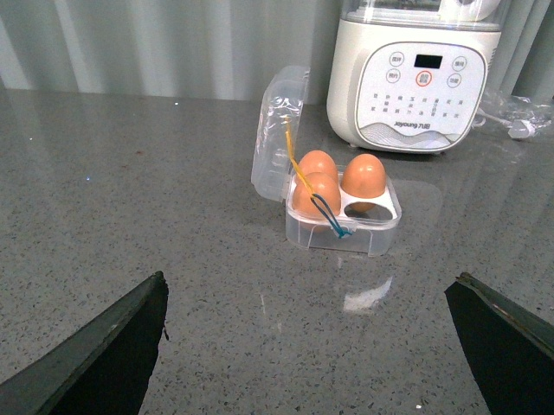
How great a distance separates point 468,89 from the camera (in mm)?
421

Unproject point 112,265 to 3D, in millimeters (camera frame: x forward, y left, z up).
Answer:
(282, 134, -44)

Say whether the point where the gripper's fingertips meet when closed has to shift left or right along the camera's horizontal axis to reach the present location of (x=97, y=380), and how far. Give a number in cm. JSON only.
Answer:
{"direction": "left", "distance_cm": 4.4}

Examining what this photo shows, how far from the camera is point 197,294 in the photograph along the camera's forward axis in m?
0.259

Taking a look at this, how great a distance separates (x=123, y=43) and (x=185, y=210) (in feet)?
1.645

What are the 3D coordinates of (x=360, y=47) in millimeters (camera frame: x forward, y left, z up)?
(428, -104, 205)

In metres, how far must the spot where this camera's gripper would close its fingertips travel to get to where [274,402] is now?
0.127

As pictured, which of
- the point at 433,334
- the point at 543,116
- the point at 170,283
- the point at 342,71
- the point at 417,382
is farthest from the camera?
the point at 543,116

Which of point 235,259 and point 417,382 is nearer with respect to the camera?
point 417,382

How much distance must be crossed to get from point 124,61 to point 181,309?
2.058 feet

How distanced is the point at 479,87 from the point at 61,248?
488 millimetres

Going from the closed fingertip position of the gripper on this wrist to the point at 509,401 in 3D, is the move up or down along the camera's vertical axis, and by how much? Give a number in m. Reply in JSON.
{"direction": "down", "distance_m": 0.022}

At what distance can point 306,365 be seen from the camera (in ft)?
0.703

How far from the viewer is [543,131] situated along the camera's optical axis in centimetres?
58.4

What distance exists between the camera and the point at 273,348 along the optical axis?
0.730ft

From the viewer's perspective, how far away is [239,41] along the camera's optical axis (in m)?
0.665

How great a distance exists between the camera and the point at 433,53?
0.402 meters

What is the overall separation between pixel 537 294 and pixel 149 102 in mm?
684

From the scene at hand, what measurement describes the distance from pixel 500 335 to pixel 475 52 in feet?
1.395

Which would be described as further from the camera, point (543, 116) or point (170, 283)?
point (543, 116)

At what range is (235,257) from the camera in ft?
0.974

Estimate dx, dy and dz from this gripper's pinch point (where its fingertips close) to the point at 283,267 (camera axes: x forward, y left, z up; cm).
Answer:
(18.6, 0.3, -2.4)

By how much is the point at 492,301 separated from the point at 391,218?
0.225 metres

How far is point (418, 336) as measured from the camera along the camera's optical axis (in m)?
0.236

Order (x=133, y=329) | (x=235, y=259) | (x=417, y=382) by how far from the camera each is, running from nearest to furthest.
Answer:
(x=133, y=329)
(x=417, y=382)
(x=235, y=259)

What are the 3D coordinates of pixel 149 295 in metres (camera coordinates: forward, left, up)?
(0.087, 0.032, -0.021)

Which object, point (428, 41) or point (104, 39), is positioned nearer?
point (428, 41)
